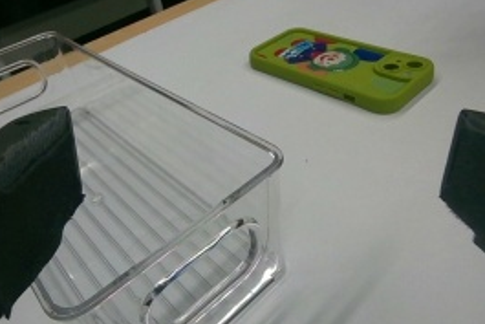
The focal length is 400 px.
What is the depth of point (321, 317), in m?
0.177
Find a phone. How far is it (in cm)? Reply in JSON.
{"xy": [374, 75], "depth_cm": 31.5}
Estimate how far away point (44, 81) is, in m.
0.329
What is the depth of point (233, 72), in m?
0.376
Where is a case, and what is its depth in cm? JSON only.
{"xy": [165, 260], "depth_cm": 13.0}
